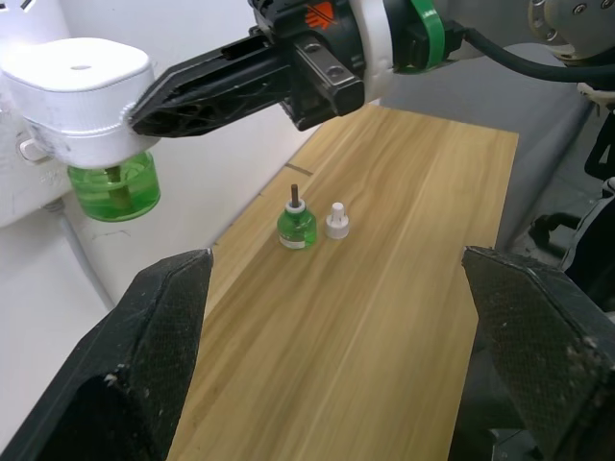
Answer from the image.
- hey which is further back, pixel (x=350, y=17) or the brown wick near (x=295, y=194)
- The brown wick near (x=295, y=194), I'd say.
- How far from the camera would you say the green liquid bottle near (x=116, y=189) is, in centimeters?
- I'd say 18.6 centimeters.
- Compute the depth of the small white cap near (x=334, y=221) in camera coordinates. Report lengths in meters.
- 0.430 meters from the camera.
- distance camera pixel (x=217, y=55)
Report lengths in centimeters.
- Close to 16.5 centimeters.
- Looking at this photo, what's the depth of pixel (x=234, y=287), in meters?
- That's 0.400 meters.
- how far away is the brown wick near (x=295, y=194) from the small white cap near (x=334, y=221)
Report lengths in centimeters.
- About 5.9 centimeters apart.
